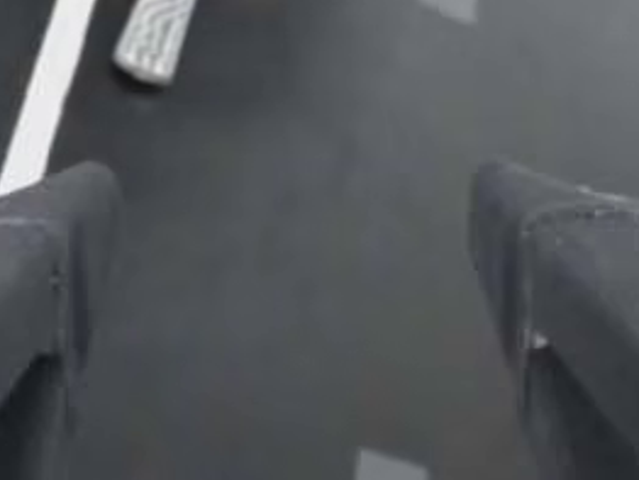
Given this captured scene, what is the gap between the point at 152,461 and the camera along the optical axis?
0.355m

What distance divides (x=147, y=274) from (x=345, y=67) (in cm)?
9.2

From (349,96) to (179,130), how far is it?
5.3cm

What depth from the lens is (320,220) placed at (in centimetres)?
40.3

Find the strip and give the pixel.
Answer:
[57, 49]

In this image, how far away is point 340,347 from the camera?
0.388 m

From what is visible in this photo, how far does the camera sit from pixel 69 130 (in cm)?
38.4

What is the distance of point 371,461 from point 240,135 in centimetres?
9.1

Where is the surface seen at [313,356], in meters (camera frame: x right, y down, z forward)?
(-0.001, 0.028, 0.383)

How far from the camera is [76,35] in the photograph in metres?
0.395

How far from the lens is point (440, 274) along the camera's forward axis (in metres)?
0.410

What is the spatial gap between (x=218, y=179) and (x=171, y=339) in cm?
4.7

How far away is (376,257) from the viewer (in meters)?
0.405

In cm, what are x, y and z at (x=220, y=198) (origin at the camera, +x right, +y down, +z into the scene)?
(-2.5, -1.1, 39.3)

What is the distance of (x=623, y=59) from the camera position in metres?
0.476
